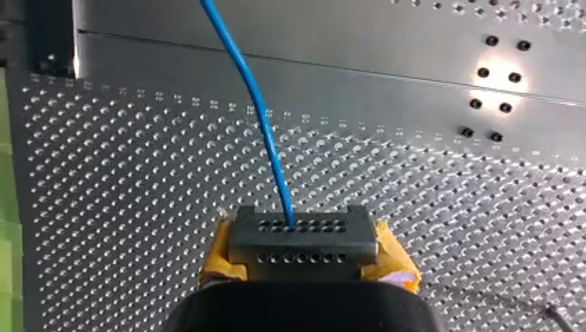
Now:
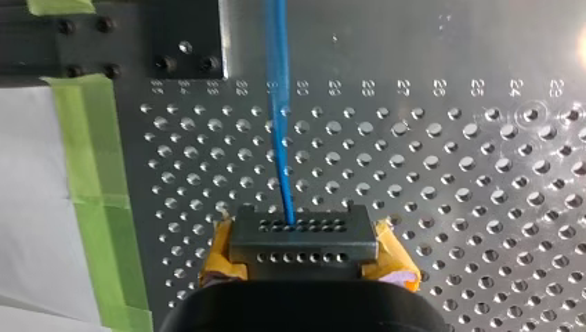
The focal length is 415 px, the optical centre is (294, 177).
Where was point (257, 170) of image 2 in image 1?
[94, 136]
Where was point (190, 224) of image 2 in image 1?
[49, 166]
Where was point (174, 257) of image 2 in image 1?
[38, 188]
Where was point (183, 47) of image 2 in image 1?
[51, 57]
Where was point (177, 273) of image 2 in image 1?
[39, 199]
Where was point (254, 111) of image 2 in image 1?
[94, 100]
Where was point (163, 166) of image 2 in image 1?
[34, 127]
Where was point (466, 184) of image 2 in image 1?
[210, 155]
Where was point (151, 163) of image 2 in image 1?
[26, 124]
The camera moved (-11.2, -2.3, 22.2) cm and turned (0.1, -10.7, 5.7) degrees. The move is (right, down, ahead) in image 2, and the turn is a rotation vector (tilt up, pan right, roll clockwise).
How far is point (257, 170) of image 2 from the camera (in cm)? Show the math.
Match in image 1: (94, 136)
Lens distortion: small
Corrected for the turn = (94, 136) rotated by (-0.1, 10.7, -5.7) degrees = (180, 155)
Disparity in x = 180 - 257 = -77 px
Pixels from centre = 180 - 294 = -114 px
Depth = (focal length * move right - pixels from centre * move ahead) / disparity = (415 * (-11.2) - (-114) * 22.2) / (-77) = (-4648 - (-2530.8)) / (-77) = -2117.2 / (-77) = 27.5 cm
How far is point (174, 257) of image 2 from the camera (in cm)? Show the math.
Match in image 1: (38, 188)
Lens distortion: small
Corrected for the turn = (38, 188) rotated by (-0.1, 10.7, -5.7) degrees = (137, 207)
Disparity in y = 207 - 257 = -50 px
Pixels from centre = 207 - 177 = 30 px
Depth = (focal length * move down - pixels from centre * move ahead) / disparity = (415 * (-2.3) - 30 * 22.2) / (-50) = (-954.5 - 666) / (-50) = -1620.5 / (-50) = 32.4 cm
